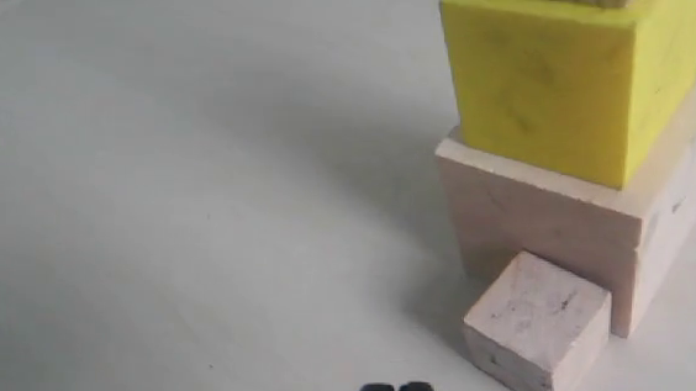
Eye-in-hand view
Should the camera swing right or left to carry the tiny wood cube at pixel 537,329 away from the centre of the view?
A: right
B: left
B
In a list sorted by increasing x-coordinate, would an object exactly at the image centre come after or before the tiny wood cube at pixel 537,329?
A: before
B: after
A
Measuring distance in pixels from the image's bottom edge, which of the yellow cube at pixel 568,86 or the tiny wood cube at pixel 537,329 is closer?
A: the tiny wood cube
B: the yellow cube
A
